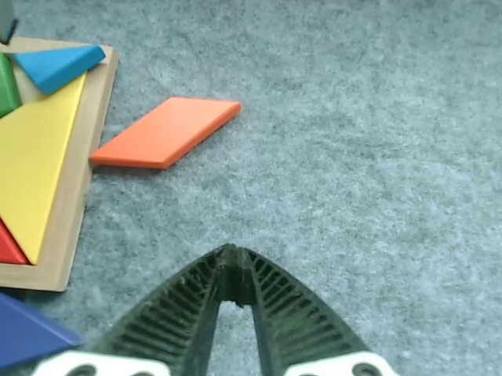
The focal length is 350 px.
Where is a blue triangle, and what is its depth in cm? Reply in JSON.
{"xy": [52, 68], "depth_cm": 16.7}
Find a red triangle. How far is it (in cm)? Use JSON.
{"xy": [11, 254], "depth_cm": 14.8}
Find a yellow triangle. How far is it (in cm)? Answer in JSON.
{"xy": [35, 131], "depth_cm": 16.4}
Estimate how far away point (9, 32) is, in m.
0.143
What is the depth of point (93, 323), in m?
0.151
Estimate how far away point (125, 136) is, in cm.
16.6
